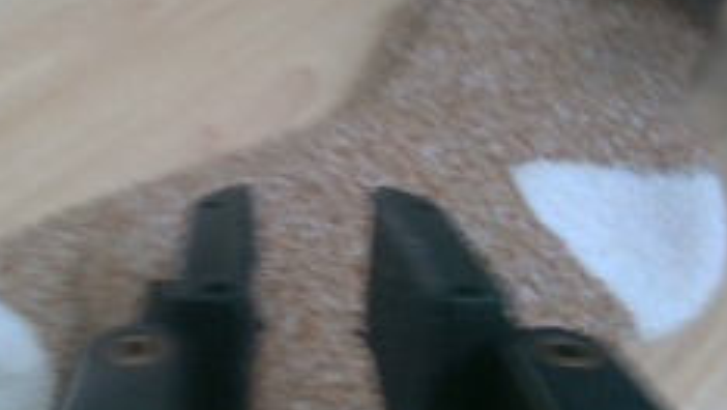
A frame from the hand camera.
Operator: So how far away from us is the spot at (x=100, y=26) in this picture? Tell me briefly.
Robot: The spot at (x=100, y=26) sits about 23.0 centimeters away.
Operator: So how far away from us is the sock near (x=523, y=85) in this picture? Tell me briefly.
Robot: The sock near (x=523, y=85) sits about 22.7 centimeters away.
Operator: So how far away from us is the spot at (x=209, y=290) in this picture? Tell me briefly.
Robot: The spot at (x=209, y=290) sits about 7.9 centimeters away.
Operator: So how far away from us is the spot at (x=681, y=175) in this picture? Tell me briefly.
Robot: The spot at (x=681, y=175) sits about 21.9 centimeters away.
